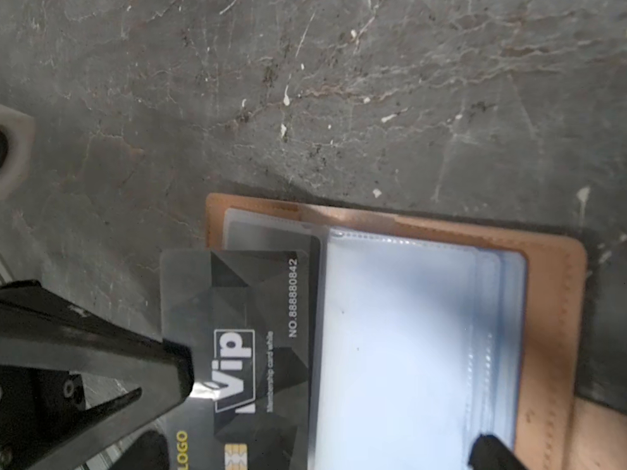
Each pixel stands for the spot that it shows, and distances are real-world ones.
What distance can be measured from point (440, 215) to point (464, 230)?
0.01m

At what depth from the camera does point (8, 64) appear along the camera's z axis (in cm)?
43.0

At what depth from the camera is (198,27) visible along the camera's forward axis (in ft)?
0.73

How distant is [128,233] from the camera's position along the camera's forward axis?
278 millimetres

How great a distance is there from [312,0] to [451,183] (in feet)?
0.31

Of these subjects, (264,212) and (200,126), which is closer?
(264,212)

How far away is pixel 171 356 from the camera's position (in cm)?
15.9

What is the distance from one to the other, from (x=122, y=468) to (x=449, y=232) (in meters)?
0.11

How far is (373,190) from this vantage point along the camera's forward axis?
159 millimetres

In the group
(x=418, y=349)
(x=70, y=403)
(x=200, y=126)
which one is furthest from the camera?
(x=200, y=126)

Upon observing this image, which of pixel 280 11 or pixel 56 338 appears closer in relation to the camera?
pixel 56 338

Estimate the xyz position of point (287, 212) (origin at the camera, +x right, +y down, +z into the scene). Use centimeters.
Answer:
(-1.1, -1.0, 18.3)

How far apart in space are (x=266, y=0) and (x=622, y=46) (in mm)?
143

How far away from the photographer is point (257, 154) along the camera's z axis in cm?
19.8

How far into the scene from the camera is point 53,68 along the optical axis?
353 millimetres

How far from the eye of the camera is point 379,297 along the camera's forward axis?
0.15 m

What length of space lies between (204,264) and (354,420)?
3.01 inches

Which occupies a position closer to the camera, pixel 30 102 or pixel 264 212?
pixel 264 212

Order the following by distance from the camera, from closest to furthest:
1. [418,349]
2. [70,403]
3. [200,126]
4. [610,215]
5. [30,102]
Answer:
[610,215] → [418,349] → [70,403] → [200,126] → [30,102]

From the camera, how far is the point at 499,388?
127 millimetres

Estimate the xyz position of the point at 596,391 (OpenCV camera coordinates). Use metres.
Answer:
(0.077, 0.040, 0.117)

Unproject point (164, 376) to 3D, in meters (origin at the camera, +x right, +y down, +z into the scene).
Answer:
(-0.053, 0.046, 0.156)
